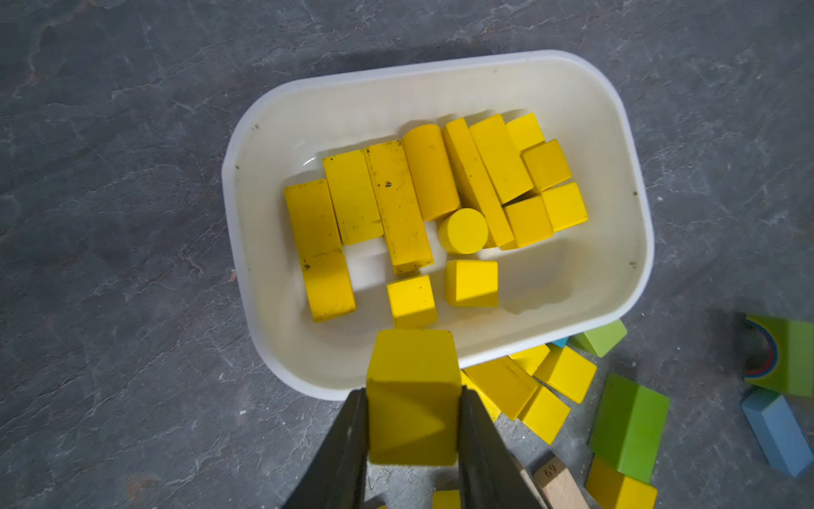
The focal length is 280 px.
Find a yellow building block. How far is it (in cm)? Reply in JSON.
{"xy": [422, 142], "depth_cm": 20.0}
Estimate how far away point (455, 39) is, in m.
0.240
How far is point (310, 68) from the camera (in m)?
0.221
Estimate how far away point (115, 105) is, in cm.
20.0
